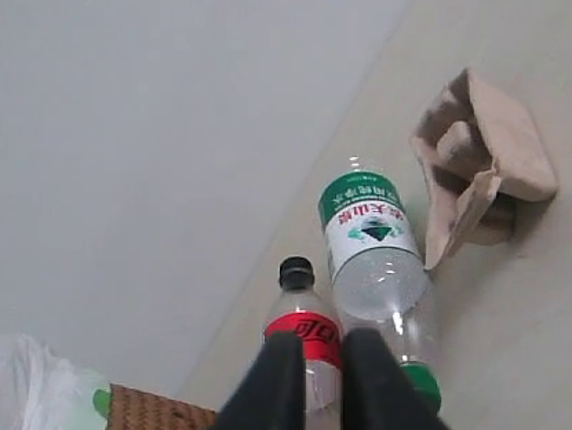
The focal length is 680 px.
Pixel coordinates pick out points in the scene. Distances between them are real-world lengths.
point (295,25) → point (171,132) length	17.1cm
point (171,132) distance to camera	70.8cm
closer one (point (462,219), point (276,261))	point (462,219)
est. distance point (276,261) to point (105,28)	30.3cm
